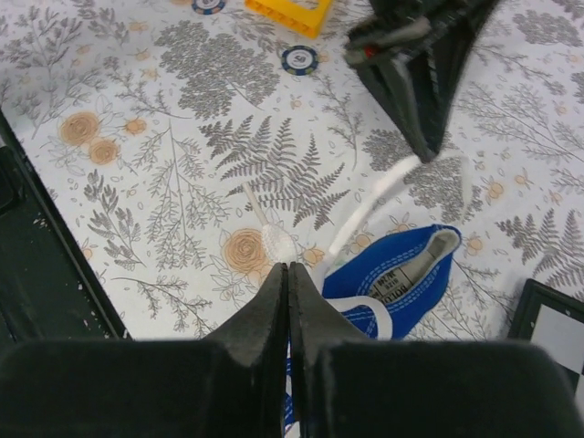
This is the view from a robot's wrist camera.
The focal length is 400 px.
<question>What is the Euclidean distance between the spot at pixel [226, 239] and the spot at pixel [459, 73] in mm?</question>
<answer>Around 216 mm</answer>
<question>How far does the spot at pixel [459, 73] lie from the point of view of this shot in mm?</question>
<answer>Around 261 mm</answer>
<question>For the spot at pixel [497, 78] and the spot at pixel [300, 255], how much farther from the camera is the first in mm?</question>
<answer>Around 71 mm</answer>
